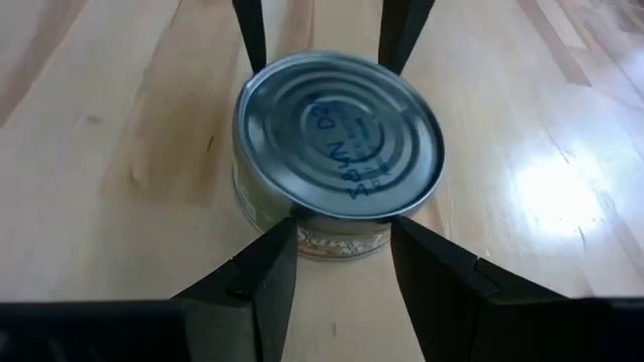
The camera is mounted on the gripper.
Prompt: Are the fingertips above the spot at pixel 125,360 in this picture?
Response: Yes.

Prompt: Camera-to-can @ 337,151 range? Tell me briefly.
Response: 4.4 inches.

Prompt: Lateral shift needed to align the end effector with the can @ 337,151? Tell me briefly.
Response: About 0.2 inches to the left, I think.

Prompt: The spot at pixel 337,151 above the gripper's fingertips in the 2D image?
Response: Yes.

